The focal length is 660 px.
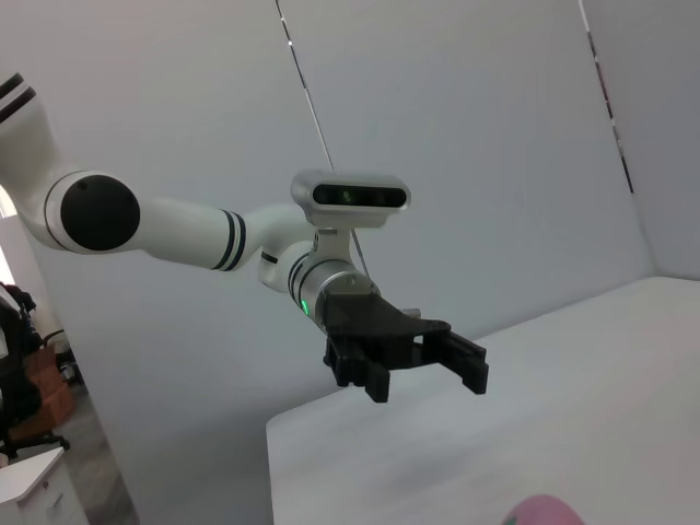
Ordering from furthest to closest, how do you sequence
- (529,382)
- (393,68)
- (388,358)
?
(393,68), (529,382), (388,358)

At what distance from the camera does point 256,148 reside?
884 millimetres

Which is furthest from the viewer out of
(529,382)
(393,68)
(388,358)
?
(393,68)

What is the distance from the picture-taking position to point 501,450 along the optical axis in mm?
581

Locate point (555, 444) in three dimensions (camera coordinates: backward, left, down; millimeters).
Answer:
(-557, -165, 151)

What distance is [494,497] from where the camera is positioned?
50.4cm

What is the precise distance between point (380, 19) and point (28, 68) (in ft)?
1.477

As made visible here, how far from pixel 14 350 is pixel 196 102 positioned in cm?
240.2

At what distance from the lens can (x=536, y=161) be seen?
94.5cm

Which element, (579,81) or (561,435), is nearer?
(561,435)

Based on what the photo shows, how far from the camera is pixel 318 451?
71.3 cm

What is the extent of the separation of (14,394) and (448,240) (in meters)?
2.561

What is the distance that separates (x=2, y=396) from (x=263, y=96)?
8.093ft

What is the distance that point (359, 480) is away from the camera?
612mm

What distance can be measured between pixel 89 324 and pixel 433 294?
46.8cm

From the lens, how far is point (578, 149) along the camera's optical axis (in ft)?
3.120

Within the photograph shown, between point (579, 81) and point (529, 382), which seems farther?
point (579, 81)

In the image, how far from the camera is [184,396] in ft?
2.972

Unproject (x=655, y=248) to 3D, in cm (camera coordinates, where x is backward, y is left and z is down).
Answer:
(-95.9, -42.8, -2.2)

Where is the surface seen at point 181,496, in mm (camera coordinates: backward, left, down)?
(-918, 242, 319)

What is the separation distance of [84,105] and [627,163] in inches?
29.07

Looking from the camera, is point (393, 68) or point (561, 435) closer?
point (561, 435)

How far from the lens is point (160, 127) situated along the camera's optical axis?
86.2 cm
